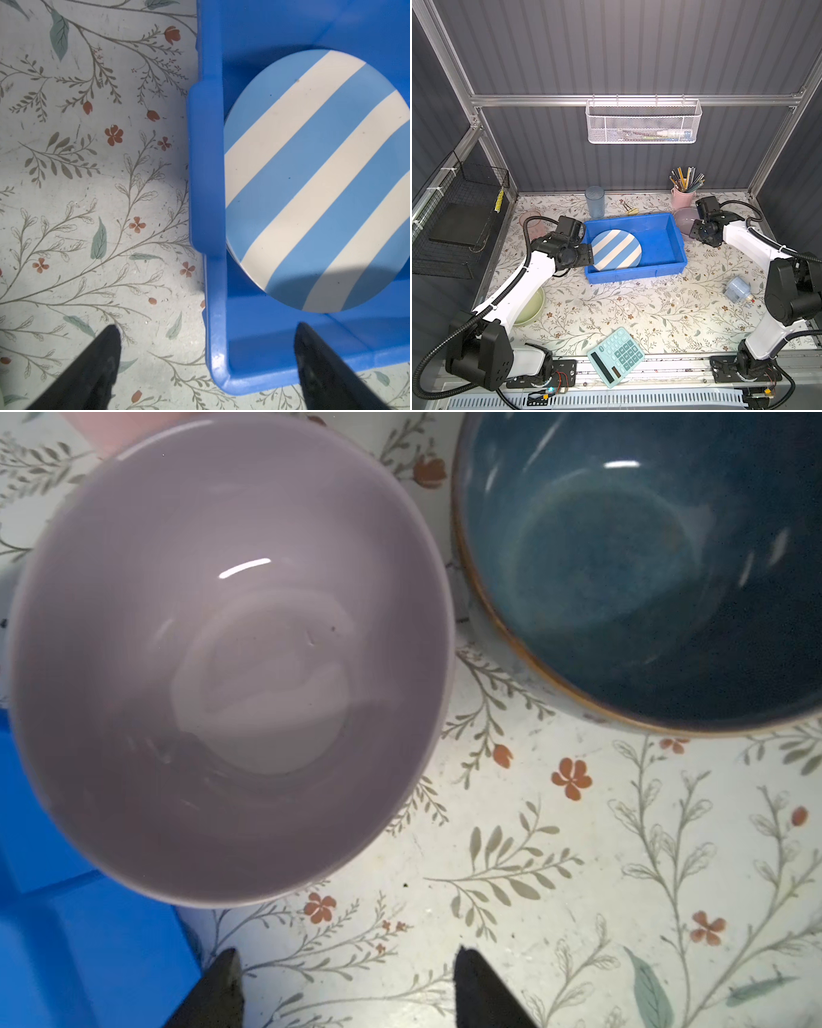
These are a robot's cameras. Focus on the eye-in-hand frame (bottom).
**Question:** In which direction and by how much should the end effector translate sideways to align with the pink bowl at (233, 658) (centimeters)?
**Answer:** left by 5.5 cm

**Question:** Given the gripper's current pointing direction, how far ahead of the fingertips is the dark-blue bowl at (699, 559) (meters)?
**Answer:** 0.124 m

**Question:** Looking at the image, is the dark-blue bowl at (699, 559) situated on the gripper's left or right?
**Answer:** right

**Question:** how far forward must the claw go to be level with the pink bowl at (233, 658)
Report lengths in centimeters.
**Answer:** 13.2 cm

